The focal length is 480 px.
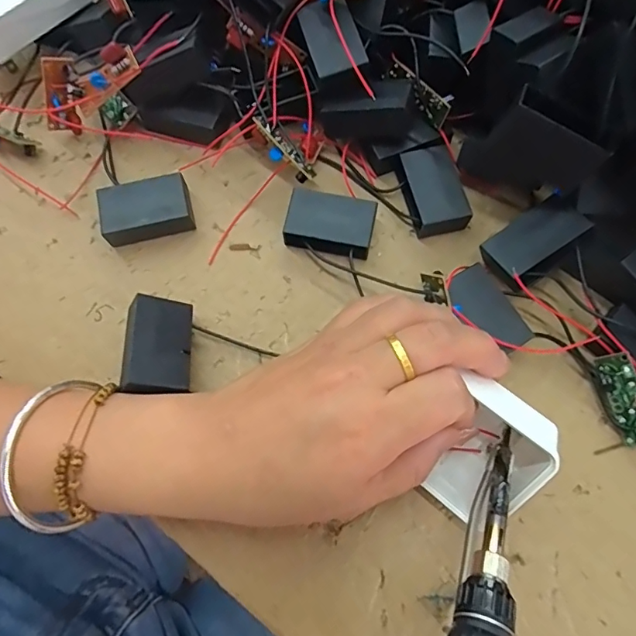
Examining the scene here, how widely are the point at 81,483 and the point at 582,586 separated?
0.725ft

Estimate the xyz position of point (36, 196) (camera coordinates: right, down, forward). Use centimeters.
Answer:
(-16.5, -7.2, 28.1)

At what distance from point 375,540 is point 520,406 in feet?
0.304

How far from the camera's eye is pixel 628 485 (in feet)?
0.760

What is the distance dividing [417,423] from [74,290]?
20.1 cm

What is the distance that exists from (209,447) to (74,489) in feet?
0.173

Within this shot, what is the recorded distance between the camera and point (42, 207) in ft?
0.925

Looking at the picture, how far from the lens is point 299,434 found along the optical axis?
171 mm

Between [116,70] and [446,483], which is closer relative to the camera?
[446,483]

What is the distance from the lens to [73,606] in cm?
33.7

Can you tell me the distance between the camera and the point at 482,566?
6.74 inches

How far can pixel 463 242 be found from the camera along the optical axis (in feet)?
0.894

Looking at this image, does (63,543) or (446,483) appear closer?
(446,483)

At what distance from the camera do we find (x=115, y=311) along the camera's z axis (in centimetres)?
26.3

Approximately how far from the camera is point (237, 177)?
285mm

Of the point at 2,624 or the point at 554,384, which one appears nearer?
the point at 554,384

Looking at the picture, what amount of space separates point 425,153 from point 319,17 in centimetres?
9.7

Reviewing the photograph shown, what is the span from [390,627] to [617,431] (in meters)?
0.142

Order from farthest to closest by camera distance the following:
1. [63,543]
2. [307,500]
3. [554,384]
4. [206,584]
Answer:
[206,584], [63,543], [554,384], [307,500]

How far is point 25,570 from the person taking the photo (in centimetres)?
33.6

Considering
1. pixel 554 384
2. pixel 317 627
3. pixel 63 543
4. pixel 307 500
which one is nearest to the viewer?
pixel 307 500

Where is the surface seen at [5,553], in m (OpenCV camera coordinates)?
(-0.214, 0.161, 0.338)

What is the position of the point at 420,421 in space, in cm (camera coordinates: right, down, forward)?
(3.6, 3.6, 17.0)
